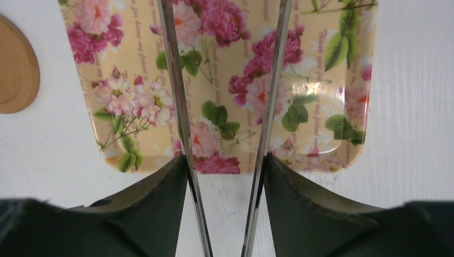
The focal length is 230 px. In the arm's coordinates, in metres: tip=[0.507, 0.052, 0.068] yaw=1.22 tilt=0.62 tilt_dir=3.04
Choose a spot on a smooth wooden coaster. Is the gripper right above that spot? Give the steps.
Smooth wooden coaster: at (19, 69)
Where the gripper would land: (234, 138)
Offset right in the image: about -0.190 m
Offset up in the image: about 0.054 m
Image right, in the arm's axes = (cos(yaw), sin(yaw)) = (cos(1.22), sin(1.22)) = (0.344, 0.939)
Image up, in the arm's axes = (-sin(yaw), cos(yaw)) = (-0.939, 0.344)
Move = offset right * image right + offset up * image up = -0.190 * (0.344, 0.939) + 0.054 * (-0.939, 0.344) = (-0.116, -0.160) m
New position = tip + move = (0.507, 0.052) + (-0.116, -0.160) = (0.391, -0.108) m
Length of the move = sqrt((-0.116)^2 + (-0.160)^2) = 0.198 m
Lined up (within 0.02 m)? 0.198 >= 0.02, so no
